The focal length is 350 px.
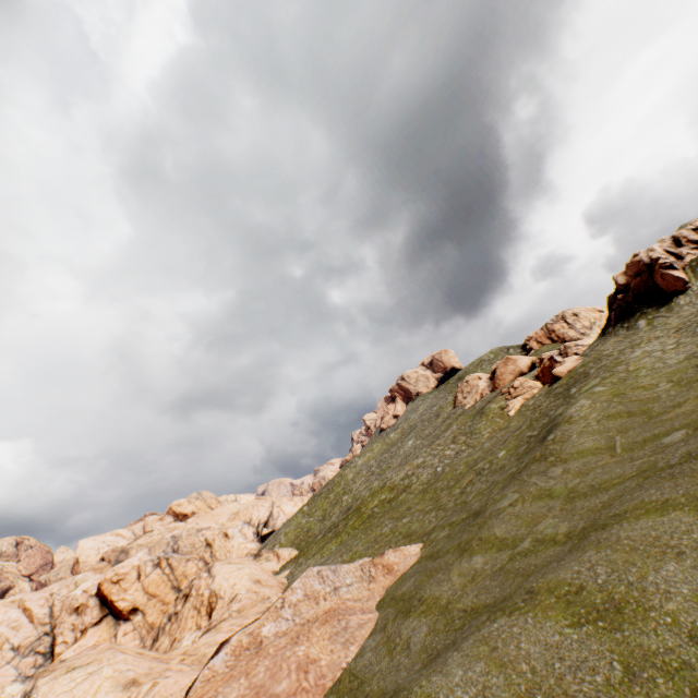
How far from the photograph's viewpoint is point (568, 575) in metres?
6.46

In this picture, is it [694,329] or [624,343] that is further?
[624,343]

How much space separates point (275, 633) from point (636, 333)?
108ft

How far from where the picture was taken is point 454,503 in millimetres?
25688

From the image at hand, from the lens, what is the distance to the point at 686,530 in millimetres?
6070

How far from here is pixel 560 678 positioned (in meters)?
4.81

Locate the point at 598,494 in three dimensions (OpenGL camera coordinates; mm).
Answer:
(7793, -4553, -10914)

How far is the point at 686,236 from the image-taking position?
30.3m

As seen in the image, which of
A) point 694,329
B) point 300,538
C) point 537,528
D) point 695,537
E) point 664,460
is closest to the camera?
point 695,537

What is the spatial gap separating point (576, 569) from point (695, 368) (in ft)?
55.5

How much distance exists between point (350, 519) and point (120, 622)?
46728mm

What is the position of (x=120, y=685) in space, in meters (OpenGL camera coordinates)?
(-12.29, -18.09, -18.77)

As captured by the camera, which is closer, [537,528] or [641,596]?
[641,596]

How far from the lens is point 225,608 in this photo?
2272 cm

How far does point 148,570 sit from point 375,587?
66.5 m

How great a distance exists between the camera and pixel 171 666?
16.1 meters

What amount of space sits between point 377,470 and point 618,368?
6167 centimetres

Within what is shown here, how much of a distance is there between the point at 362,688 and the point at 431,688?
4222 millimetres

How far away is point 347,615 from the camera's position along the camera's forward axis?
13.4 meters

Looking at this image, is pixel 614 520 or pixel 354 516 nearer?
pixel 614 520

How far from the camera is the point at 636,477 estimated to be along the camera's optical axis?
1015 centimetres

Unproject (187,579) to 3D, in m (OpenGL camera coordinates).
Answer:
(-29.96, -42.67, -64.56)

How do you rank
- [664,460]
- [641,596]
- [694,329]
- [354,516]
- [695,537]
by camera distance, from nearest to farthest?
[641,596]
[695,537]
[664,460]
[694,329]
[354,516]
